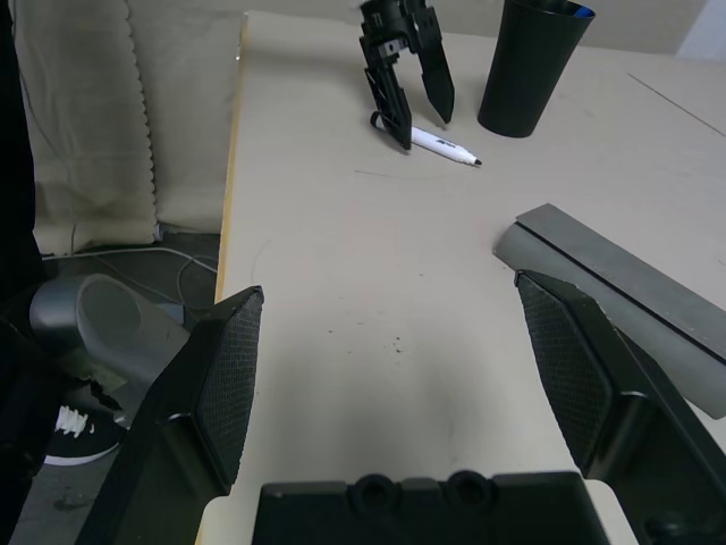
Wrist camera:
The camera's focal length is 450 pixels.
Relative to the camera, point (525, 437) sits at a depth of 21.6 centimetres.
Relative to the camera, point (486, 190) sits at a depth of 37.7 centimetres.
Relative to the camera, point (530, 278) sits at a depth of 12.2 centimetres.
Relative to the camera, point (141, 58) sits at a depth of 98.8 centimetres.
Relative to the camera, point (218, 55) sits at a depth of 101.7 centimetres.
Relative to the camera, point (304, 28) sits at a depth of 60.5 centimetres.
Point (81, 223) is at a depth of 119.6 centimetres.
